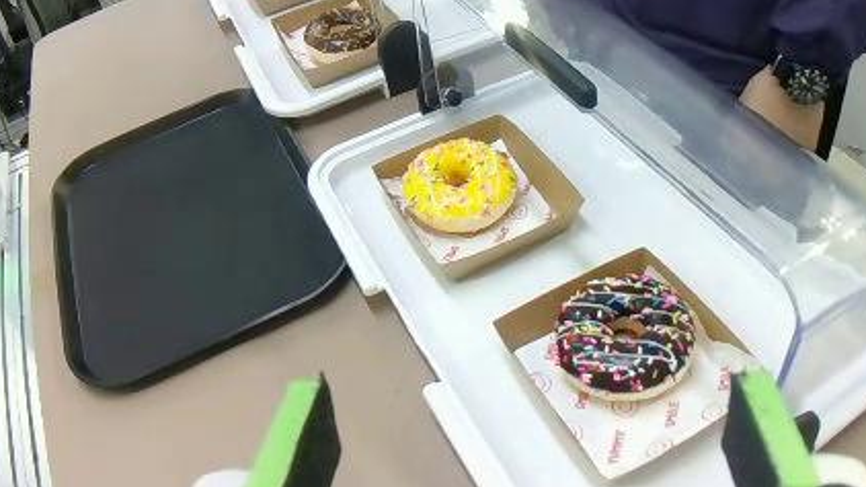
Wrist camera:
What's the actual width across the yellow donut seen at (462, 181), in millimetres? 89 millimetres
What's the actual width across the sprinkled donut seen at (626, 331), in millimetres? 88 millimetres
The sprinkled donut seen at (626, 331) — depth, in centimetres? 45.7 centimetres
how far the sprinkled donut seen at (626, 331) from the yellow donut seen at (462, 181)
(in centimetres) 19.8 centimetres
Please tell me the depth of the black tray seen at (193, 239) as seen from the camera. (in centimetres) 63.2 centimetres
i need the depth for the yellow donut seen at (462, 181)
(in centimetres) 59.5 centimetres
